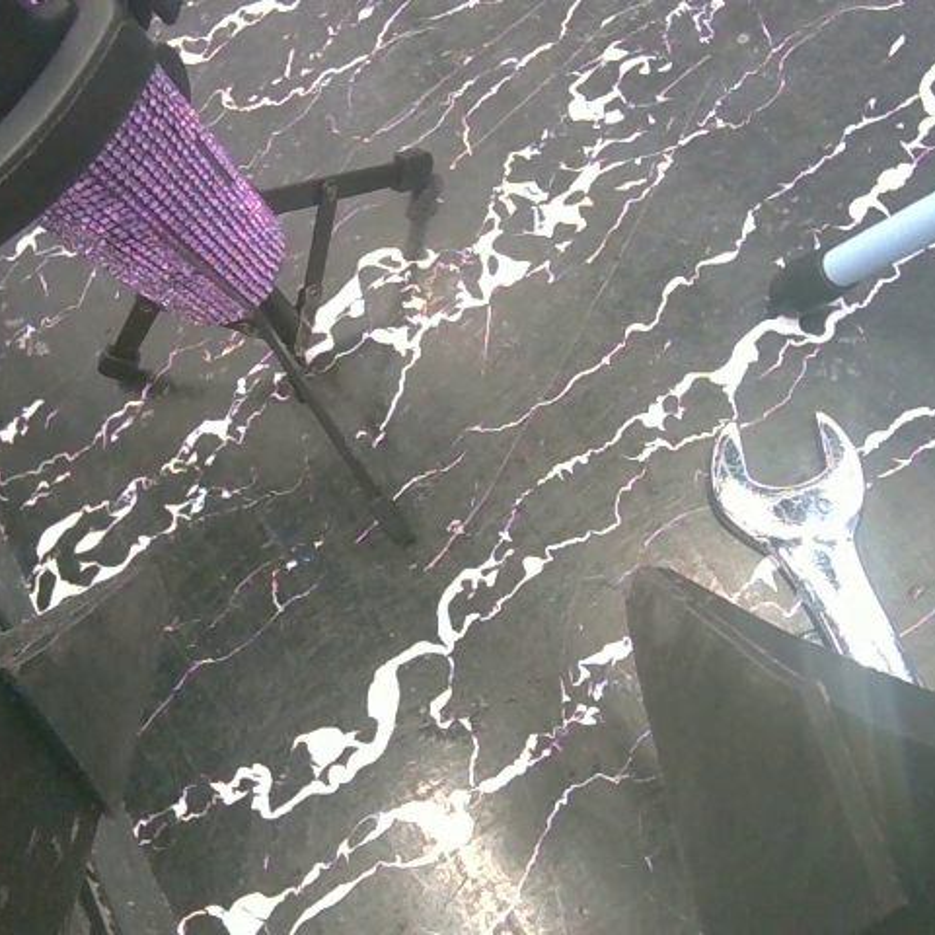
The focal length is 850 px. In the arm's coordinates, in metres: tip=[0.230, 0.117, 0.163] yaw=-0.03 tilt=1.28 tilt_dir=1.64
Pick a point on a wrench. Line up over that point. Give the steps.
Wrench: at (795, 521)
Spot straight below the gripper: (524, 696)
Offset right in the image ≈ 0.092 m
Offset up in the image ≈ 0.051 m
Image right, in the arm's axes = (cos(yaw), sin(yaw)) = (cos(-0.03), sin(-0.03)) = (1.000, -0.030)
Image up, in the arm's axes = (-sin(yaw), cos(yaw)) = (0.030, 1.000)
Move = offset right × image right + offset up × image up = 0.092 × (1.000, -0.030) + 0.051 × (0.030, 1.000) = (0.094, 0.048) m
Goal = tip + move = (0.230, 0.117) + (0.094, 0.048) = (0.324, 0.165) m
Distance to move = √(0.094² + 0.048²) = 0.106 m
Lined up before moving (within 0.02 m)? 0.106 ≥ 0.02, so no
